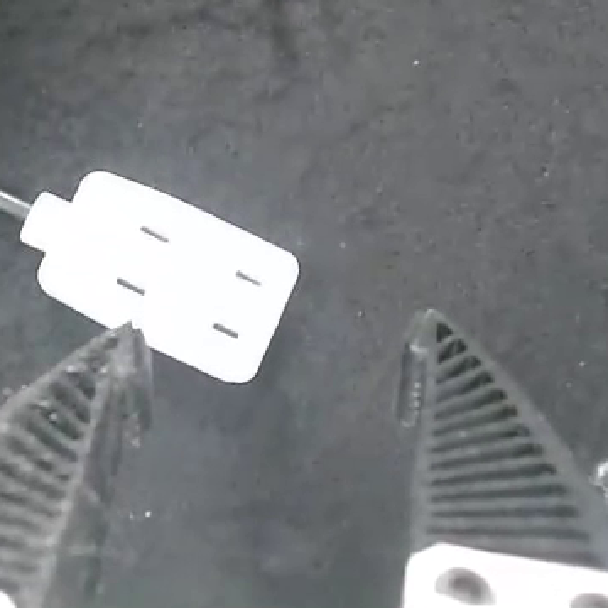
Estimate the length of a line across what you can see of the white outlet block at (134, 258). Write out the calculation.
Real span ≈ 5.7 cm
Edge pixels: (31, 210), (275, 325)
Span in pixels = √((275 − 31)² + (325 − 210)²) = 270 px
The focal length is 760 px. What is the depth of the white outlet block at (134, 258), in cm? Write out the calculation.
Depth = focal length × real span ÷ span in pixels = 760 × 5.7 ÷ 270 = 16.0 cm
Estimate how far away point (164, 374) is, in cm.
17.3
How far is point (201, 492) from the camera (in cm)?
17.0
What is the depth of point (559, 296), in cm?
19.4
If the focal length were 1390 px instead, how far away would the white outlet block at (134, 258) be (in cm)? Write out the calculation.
Depth = focal length × real span ÷ span in pixels = 1390 × 5.7 ÷ 270 = 29.3 cm
